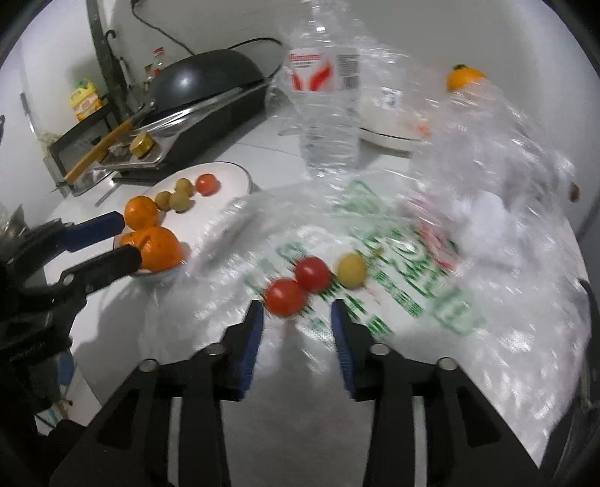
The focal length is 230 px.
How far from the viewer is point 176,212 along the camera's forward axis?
25.4cm

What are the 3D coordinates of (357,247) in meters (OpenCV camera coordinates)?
(0.052, 0.002, 0.194)

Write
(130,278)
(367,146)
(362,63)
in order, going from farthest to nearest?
(367,146) → (362,63) → (130,278)

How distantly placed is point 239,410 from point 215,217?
0.452 feet

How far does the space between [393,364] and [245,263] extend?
0.138 meters

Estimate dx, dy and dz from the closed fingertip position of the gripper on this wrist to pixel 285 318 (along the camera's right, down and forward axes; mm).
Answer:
(-9, 17, 32)

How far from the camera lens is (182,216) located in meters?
0.247

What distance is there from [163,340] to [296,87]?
264 mm

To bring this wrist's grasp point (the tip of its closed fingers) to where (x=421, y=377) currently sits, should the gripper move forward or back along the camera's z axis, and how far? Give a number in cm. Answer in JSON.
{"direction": "back", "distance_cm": 6.5}

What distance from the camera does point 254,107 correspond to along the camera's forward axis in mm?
446

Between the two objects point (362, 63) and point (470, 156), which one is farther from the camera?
point (362, 63)

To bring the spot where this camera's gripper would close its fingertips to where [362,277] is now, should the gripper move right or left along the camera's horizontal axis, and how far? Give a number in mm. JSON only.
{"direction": "right", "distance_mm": 46}

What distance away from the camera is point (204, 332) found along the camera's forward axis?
0.517 ft

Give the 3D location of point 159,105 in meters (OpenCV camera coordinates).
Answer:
(-0.271, -0.275, 0.334)

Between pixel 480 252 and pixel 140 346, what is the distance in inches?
11.12

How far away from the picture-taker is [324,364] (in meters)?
0.136

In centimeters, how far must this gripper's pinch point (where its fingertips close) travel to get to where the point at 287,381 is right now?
5.2

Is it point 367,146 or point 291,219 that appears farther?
point 367,146

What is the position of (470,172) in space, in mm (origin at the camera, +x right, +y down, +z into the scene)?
(138, -57, 139)

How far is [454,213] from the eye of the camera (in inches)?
5.33

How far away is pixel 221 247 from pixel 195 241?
0.224 feet

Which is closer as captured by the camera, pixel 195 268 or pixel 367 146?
pixel 195 268

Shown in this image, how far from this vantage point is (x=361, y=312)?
15.7 centimetres

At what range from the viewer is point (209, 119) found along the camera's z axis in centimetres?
31.5

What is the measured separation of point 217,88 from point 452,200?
42.9cm

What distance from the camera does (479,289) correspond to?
13.3 centimetres

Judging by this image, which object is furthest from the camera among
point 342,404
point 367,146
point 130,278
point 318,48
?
point 367,146
